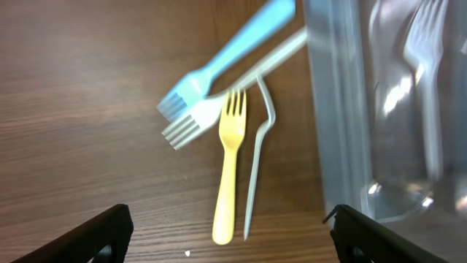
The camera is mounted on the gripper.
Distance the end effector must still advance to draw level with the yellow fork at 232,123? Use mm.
143 millimeters
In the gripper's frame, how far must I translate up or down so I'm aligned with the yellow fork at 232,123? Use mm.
23 millimeters down
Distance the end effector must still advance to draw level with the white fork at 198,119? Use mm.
146 millimeters
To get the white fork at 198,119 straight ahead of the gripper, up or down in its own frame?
Down
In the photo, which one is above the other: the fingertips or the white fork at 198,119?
The white fork at 198,119
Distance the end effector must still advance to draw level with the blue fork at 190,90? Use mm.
154 millimeters
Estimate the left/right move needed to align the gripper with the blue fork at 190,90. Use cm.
4.0 centimeters left
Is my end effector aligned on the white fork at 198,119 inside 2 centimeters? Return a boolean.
False
